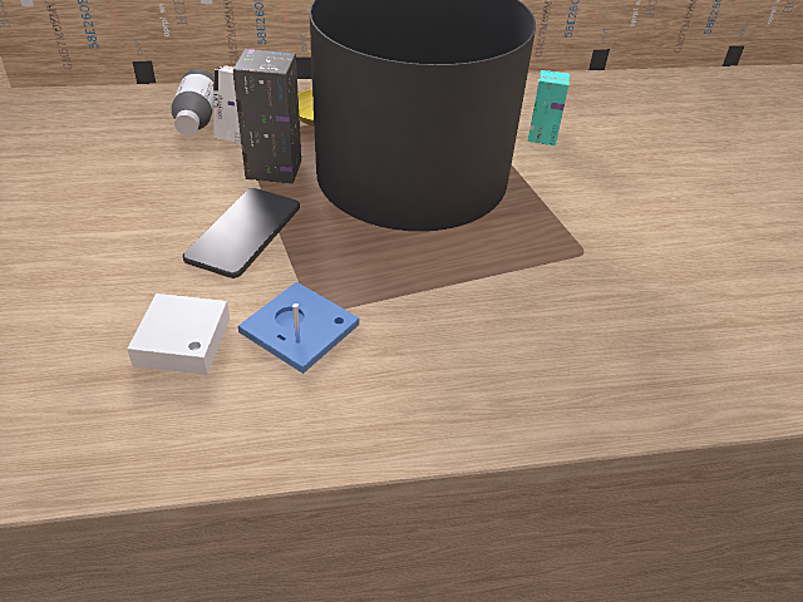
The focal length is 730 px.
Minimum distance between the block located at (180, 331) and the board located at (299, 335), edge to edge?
0.014 m.
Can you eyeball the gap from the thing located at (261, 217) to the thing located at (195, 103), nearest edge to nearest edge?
0.137 m.
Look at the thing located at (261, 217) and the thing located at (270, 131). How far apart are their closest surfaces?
0.025 m.
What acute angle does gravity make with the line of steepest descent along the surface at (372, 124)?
0 degrees.
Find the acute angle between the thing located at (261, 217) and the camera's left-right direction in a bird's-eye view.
68 degrees.
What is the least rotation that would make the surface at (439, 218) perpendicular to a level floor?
1 degree.
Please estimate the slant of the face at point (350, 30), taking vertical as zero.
0 degrees.
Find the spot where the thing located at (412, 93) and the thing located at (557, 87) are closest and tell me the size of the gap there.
0.059 m.
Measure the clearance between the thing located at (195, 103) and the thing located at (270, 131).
0.081 m.
